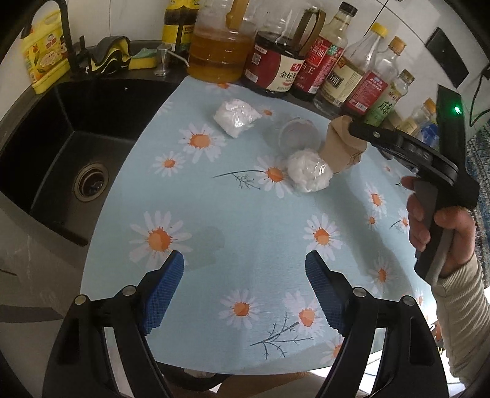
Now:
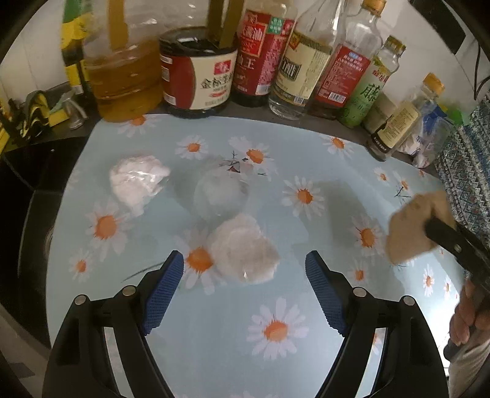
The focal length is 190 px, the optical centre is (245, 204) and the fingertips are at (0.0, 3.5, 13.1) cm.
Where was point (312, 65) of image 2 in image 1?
[350, 81]
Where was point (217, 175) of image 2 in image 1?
[299, 122]
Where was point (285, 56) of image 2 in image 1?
[333, 71]
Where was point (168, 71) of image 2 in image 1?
[260, 58]
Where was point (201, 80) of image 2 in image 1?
[281, 71]
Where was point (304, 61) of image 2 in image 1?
[346, 77]
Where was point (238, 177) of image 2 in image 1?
[311, 127]
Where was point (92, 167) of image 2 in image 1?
[185, 102]
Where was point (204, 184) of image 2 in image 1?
[286, 127]
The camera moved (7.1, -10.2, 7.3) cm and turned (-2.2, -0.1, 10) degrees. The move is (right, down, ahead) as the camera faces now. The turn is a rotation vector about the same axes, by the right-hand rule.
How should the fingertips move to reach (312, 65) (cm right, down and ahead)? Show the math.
In image 1: (350, 81)
Lens distortion: too large to triangulate
Depth by eye ≈ 17.3 cm
Right of the camera ≈ 8.1 cm
Down from the camera ≈ -16.8 cm
Offset = (right, down, depth) − fingertips = (8.1, -16.8, 17.3) − (0.0, 3.5, 13.1) = (8.1, -20.3, 4.2) cm
Between the fingers? no
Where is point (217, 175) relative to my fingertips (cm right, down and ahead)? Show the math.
In image 1: (299, 122)
Lens distortion: too large to triangulate
Depth by eye ≈ 14.3 cm
Right of the camera = (x − centre x) × depth ÷ focal length = (217 − 245) × 14.3 ÷ 190 = -2.1 cm
Down from the camera = (y − centre y) × depth ÷ focal length = (175 − 204) × 14.3 ÷ 190 = -2.2 cm
Offset = (right, down, depth) − fingertips = (-2.1, -2.2, 14.3) − (0.0, 3.5, 13.1) = (-2.1, -5.7, 1.2) cm
Between the fingers? no
